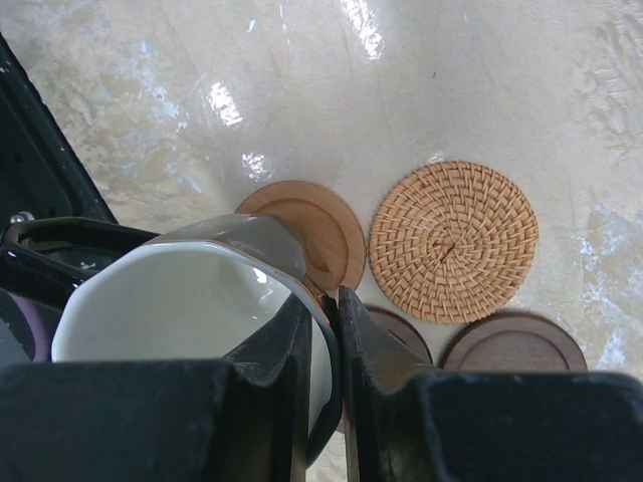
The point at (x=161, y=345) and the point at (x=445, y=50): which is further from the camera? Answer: point at (x=445, y=50)
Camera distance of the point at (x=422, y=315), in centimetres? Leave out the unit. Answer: 24.6
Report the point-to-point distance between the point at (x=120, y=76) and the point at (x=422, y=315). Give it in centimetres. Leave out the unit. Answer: 24.2
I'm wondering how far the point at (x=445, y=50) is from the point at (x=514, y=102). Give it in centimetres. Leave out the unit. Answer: 5.0
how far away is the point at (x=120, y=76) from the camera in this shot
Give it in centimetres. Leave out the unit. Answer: 24.7
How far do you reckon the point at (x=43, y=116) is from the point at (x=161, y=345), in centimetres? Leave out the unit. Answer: 20.7
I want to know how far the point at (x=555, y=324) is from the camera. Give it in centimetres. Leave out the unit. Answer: 23.9
